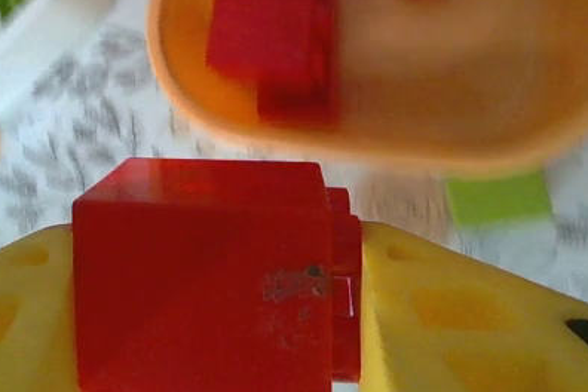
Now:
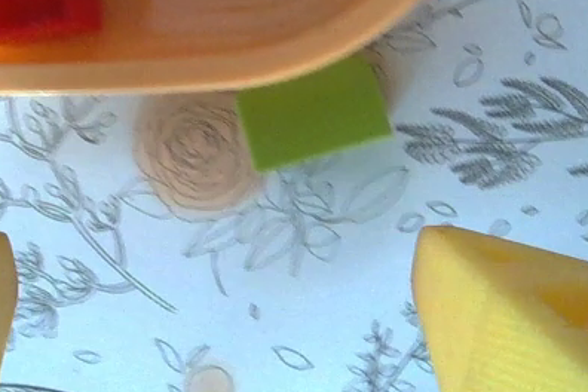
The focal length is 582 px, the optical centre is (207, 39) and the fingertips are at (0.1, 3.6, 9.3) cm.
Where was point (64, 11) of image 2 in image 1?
[328, 103]
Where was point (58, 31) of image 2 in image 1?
[318, 118]
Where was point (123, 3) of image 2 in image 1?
[353, 104]
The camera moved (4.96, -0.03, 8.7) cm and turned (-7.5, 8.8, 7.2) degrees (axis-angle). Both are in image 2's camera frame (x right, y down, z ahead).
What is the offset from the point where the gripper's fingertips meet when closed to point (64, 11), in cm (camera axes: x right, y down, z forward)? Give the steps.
Match in image 1: (328, 103)
Lens distortion: small
With the camera's turn undone = (328, 103) rotated by (7.5, -8.8, -7.2) degrees = (239, 16)
Disparity in x = 239 - 64 = 175 px
Pixels from centre = 239 - 207 = 32 px
Depth = (focal length · move right - pixels from centre · move ahead) / disparity = (582 · 4.96 - 32 · 8.7) / 175 = (2886.72 - 278.4) / 175 = 2608.32 / 175 = 14.9 cm
Right of the camera = (x - centre x) · depth / focal length = (64 - 207) · 14.9 / 582 = -3.7 cm
Down from the camera = (y - centre y) · depth / focal length = (11 - 39) · 14.9 / 582 = -0.7 cm
Offset = (right, down, depth) - fingertips = (-3.7, -0.7, 14.9) - (0.1, 3.6, 9.3) = (-3.8, -4.3, 5.6) cm
Between the fingers? no
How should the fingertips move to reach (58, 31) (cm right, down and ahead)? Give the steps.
Match in image 1: (318, 118)
Lens distortion: small
With the camera's turn undone = (318, 118) rotated by (7.5, -8.8, -7.2) degrees = (231, 32)
Disparity in x = 231 - 58 = 173 px
Pixels from centre = 231 - 207 = 24 px
Depth = (focal length · move right - pixels from centre · move ahead) / disparity = (582 · 4.96 - 24 · 8.7) / 173 = (2886.72 - 208.8) / 173 = 2677.92 / 173 = 15.5 cm
Right of the camera = (x - centre x) · depth / focal length = (58 - 207) · 15.5 / 582 = -4.0 cm
Down from the camera = (y - centre y) · depth / focal length = (31 - 39) · 15.5 / 582 = -0.2 cm
Offset = (right, down, depth) - fingertips = (-4.0, -0.2, 15.5) - (0.1, 3.6, 9.3) = (-4.1, -3.8, 6.2) cm
Between the fingers? no
